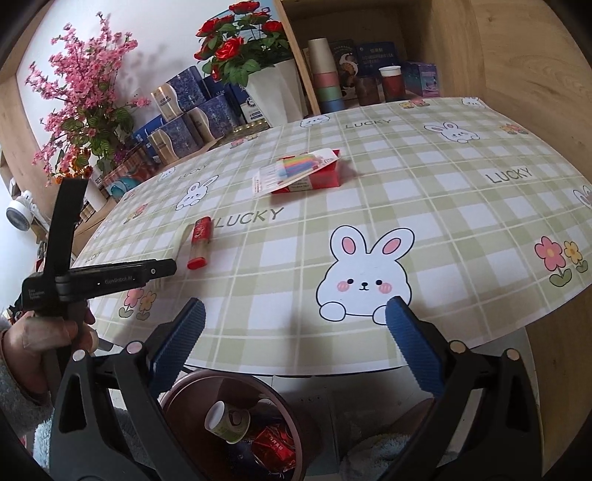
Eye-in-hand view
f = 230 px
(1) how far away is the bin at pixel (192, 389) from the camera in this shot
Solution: 296mm
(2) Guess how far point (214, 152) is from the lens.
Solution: 558mm
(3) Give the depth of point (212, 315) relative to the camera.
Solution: 183mm
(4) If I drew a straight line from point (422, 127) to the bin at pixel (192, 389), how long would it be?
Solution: 603mm
